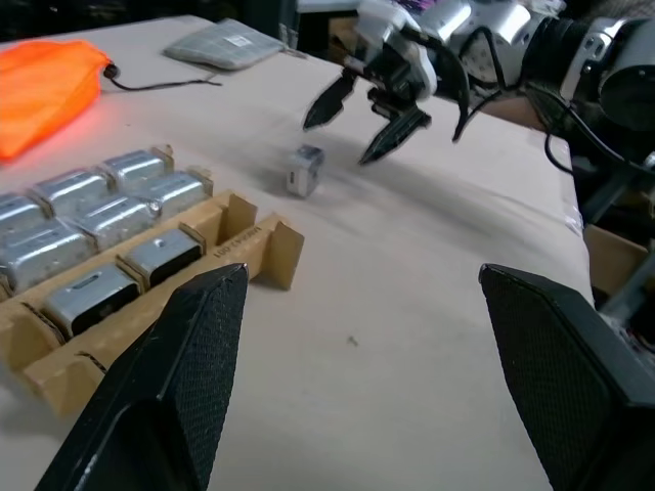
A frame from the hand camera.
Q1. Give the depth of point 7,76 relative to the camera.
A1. 36.8 cm

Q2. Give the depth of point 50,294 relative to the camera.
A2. 20.3 cm

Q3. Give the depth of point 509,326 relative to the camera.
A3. 8.9 cm

